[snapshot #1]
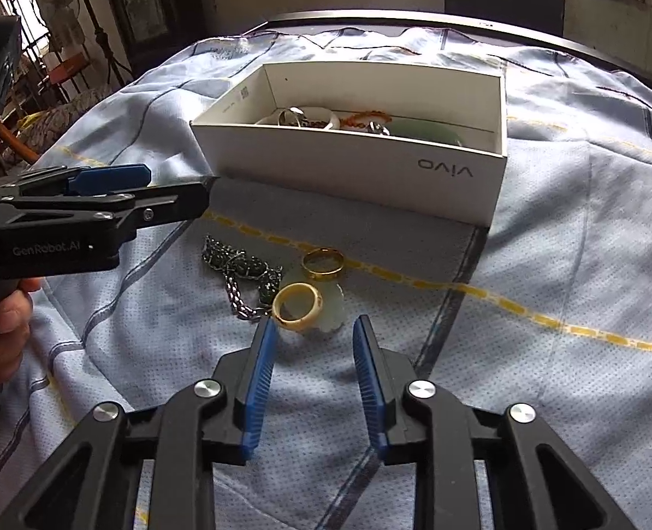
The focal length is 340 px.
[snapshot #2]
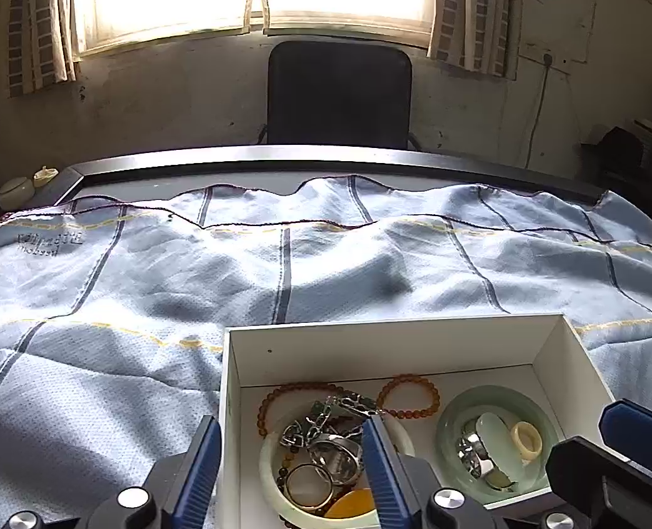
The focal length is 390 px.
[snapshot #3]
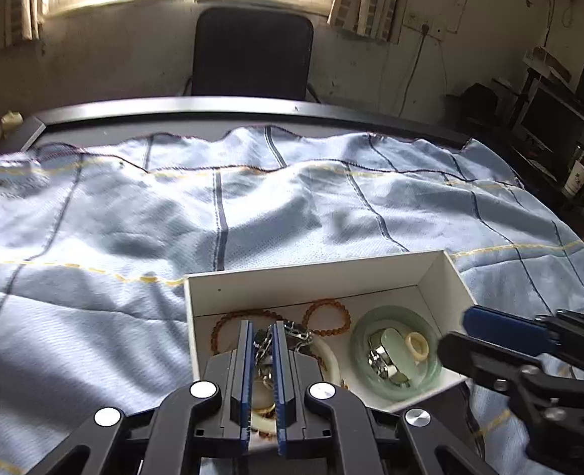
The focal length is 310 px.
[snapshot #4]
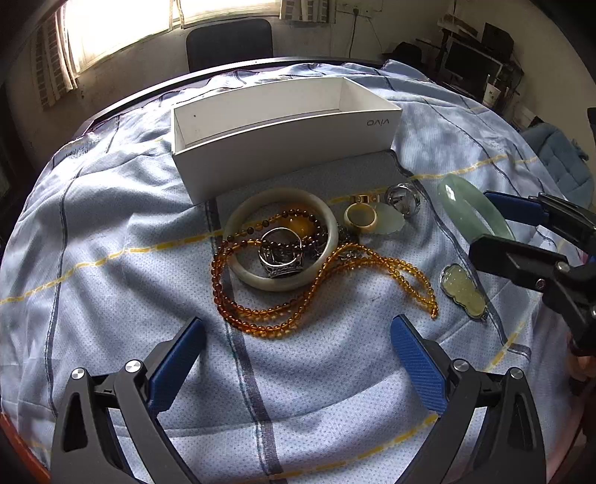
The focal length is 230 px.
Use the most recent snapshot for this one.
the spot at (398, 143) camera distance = 20.2 cm.
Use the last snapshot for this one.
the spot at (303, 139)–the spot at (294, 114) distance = 10.4 cm.
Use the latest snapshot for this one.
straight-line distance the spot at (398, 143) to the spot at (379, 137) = 4.5 cm.
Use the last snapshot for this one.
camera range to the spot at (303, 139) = 14.6 cm.
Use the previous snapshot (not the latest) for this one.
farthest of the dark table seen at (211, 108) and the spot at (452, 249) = The dark table seen at (211, 108).
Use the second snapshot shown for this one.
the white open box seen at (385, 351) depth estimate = 18.9 cm.
